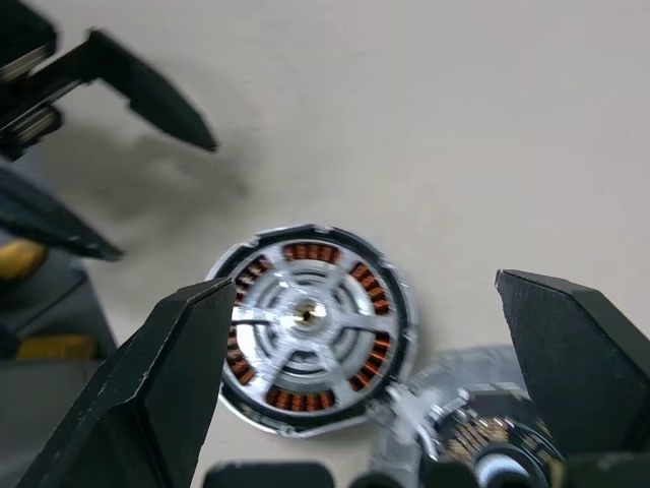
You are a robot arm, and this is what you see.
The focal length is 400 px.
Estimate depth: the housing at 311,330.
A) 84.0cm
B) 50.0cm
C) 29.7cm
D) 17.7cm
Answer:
D) 17.7cm
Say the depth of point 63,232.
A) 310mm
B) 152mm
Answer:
B) 152mm
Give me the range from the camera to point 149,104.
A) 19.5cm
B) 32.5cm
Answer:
A) 19.5cm
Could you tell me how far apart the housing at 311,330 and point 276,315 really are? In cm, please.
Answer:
1.7cm
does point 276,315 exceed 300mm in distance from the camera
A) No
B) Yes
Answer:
A) No
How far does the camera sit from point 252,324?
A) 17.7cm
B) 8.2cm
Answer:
A) 17.7cm
